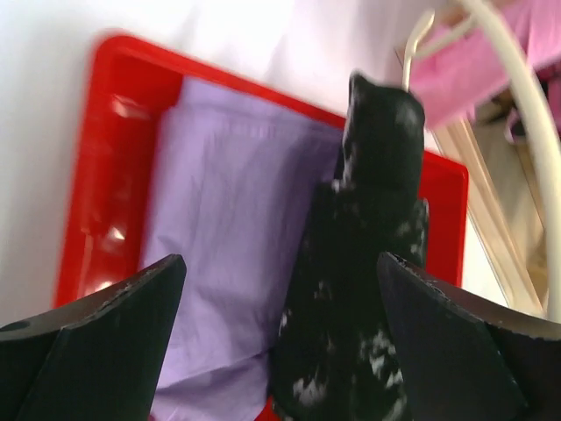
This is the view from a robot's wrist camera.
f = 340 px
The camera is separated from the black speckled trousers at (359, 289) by 23.4cm.
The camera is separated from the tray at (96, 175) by 20.3cm.
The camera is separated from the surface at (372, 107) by 24.4cm.
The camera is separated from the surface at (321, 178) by 29.6cm.
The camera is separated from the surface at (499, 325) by 6.4cm.
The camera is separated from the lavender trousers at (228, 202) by 26.1cm.
